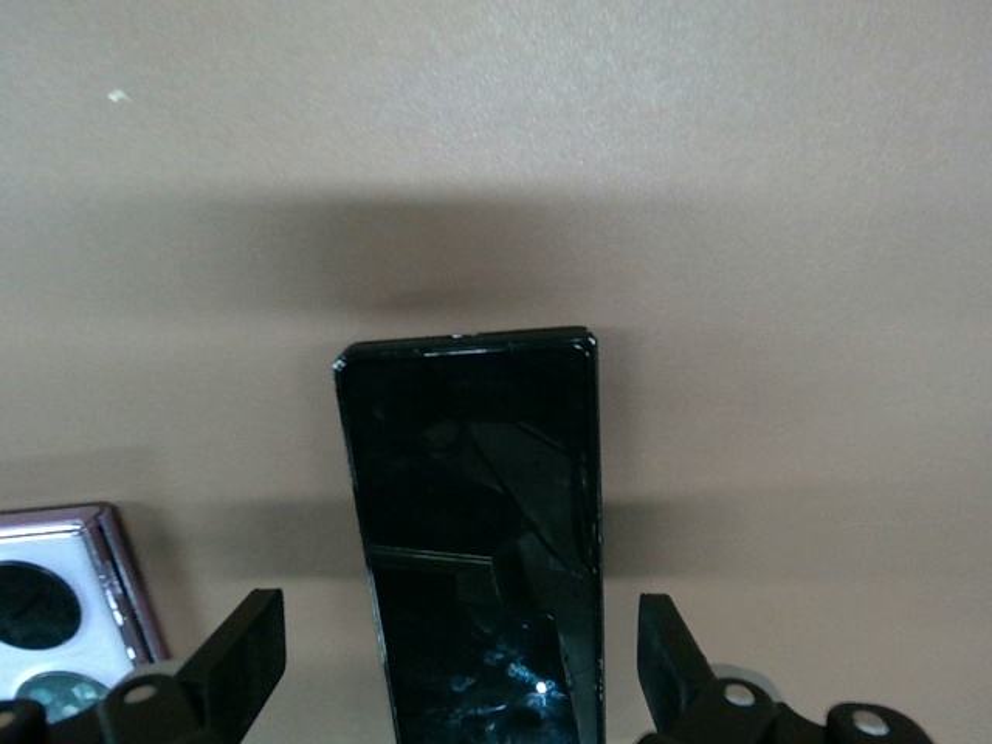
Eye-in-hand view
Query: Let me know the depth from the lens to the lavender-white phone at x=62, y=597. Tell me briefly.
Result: Maybe 17.5 cm.
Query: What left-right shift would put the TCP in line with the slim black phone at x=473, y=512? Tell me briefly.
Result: 0.3 cm to the right, approximately.
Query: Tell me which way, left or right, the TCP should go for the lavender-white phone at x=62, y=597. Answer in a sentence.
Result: For the lavender-white phone at x=62, y=597, it's left.
